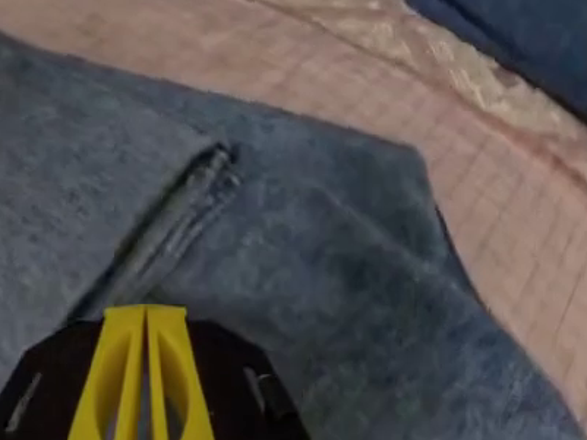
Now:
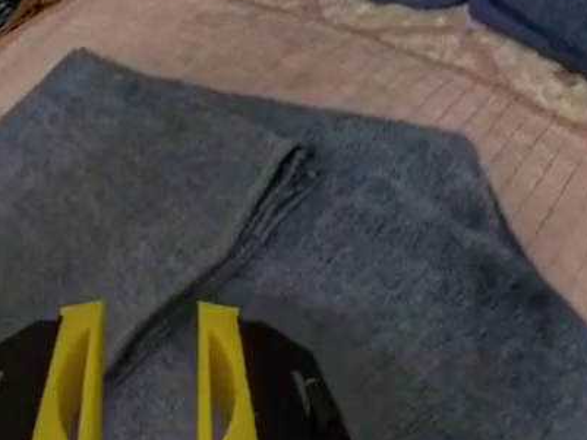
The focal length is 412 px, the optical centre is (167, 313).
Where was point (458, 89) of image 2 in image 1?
[396, 86]
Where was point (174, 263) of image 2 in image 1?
[69, 290]
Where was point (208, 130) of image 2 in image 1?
[111, 122]
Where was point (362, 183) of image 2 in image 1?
[294, 196]
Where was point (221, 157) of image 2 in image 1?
[127, 157]
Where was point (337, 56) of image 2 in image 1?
[259, 36]
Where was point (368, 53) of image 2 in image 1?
[294, 35]
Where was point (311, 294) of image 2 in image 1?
[238, 334]
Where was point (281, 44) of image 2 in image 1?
[196, 19]
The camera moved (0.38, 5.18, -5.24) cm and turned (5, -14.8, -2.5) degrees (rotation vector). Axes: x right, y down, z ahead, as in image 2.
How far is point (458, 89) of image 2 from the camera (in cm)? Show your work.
Same point in image 1: (396, 86)
Lens distortion: too large to triangulate
Depth by eye ≈ 33.7 cm
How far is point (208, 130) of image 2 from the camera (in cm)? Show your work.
Same point in image 1: (111, 122)
Lens distortion: too large to triangulate
Depth by eye ≈ 39.3 cm
